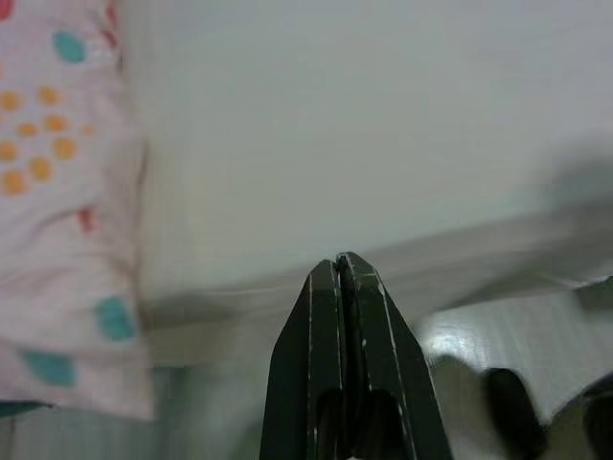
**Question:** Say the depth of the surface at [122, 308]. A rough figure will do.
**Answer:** The depth is 27 cm.

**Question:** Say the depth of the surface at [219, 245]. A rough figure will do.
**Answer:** The depth is 30 cm.

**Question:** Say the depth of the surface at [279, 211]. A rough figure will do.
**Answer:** The depth is 31 cm.

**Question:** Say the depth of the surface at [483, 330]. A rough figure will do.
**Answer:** The depth is 69 cm.

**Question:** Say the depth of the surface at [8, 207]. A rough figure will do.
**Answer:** The depth is 25 cm.

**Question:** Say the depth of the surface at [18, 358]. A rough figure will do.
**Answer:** The depth is 26 cm.

